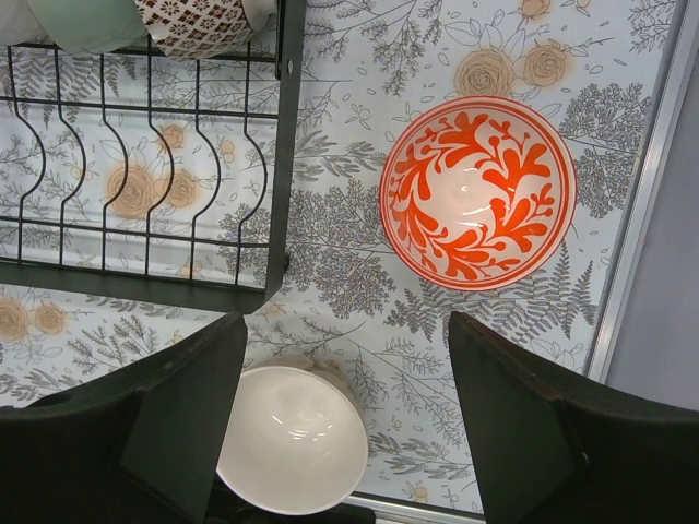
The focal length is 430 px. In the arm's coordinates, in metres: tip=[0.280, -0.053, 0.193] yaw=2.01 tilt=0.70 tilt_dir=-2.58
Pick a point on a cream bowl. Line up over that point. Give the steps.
Cream bowl: at (295, 452)
Going straight down, the gripper lands at: (374, 249)
Error right in the picture ≈ -0.063 m
Error up in the picture ≈ -0.166 m
Picture right, in the arm's axes = (cos(yaw), sin(yaw)) = (cos(2.01), sin(2.01)) = (-0.425, 0.905)
Picture up, in the arm's axes = (-sin(yaw), cos(yaw)) = (-0.905, -0.425)
Move = error right × picture right + error up × picture up = -0.063 × (-0.425, 0.905) + (-0.166) × (-0.905, -0.425) = (0.177, 0.014) m
Target = tip + move = (0.280, -0.053) + (0.177, 0.014) = (0.457, -0.039) m
Length of the move = √(0.177² + 0.014²) = 0.178 m
Already lined up (within 0.02 m)? 0.178 ≥ 0.02, so no
